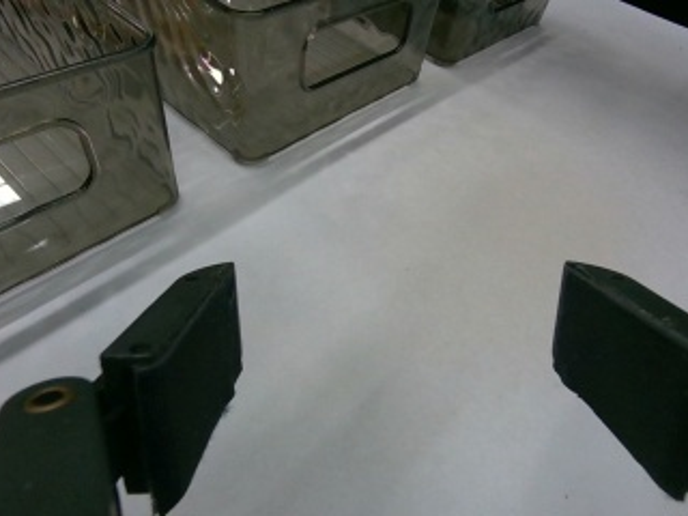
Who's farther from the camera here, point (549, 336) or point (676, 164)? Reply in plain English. Point (676, 164) is more distant.
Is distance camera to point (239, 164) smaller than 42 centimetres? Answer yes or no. Yes
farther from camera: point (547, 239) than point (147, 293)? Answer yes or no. Yes
